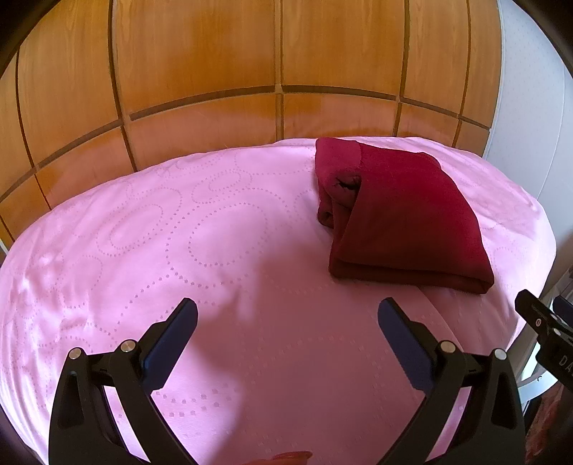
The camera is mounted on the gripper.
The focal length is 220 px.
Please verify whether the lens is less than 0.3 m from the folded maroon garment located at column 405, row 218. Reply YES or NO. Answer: YES.
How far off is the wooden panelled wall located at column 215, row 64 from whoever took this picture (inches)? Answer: 13.7
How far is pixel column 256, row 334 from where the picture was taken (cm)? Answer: 17.1
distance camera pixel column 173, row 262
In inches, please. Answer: 8.8
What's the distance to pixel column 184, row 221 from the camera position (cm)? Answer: 27.4
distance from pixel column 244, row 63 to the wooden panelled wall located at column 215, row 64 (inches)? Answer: 2.5
